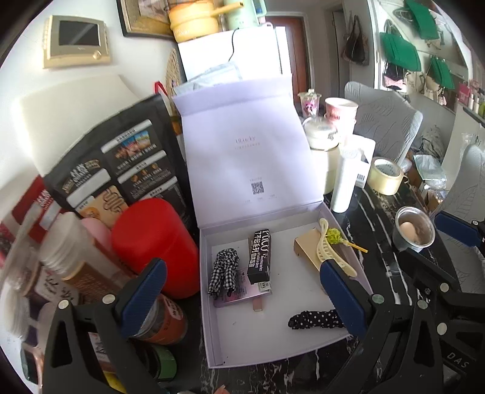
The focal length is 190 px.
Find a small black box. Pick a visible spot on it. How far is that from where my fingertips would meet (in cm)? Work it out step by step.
Where the fingertips would meet: at (241, 253), depth ≈ 13.1 cm
Small black box: at (258, 268), depth ≈ 22.8 cm
Ahead = object depth - fingertip depth = 22.8 - 13.1 = 9.7 cm
Right of the fingertips ≈ 2.2 cm
Down from the fingertips ≈ 4.6 cm
Straight-line distance = √(ahead² + right² + down²) = √(9.7² + 2.2² + 4.6²) = 11.0 cm
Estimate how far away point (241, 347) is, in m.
0.206
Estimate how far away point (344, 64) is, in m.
1.743
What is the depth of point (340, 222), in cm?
33.4
